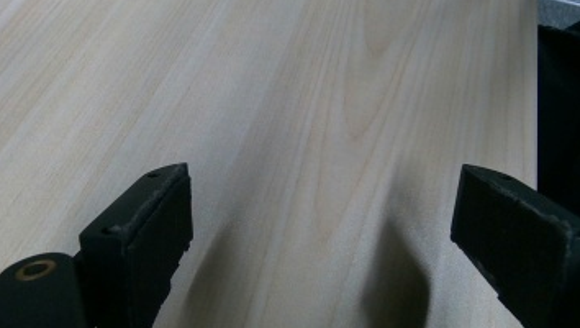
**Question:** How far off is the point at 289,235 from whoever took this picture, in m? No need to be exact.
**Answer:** Estimated at 0.12m.

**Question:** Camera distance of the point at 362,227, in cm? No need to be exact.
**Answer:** About 12cm from the camera.

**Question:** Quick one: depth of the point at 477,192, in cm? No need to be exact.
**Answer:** 9cm from the camera.

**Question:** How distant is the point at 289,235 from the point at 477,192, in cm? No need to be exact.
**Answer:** Around 6cm, point to point.

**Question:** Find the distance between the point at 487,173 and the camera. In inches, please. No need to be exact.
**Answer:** It's 3in away.

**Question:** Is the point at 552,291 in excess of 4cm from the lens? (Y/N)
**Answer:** Y

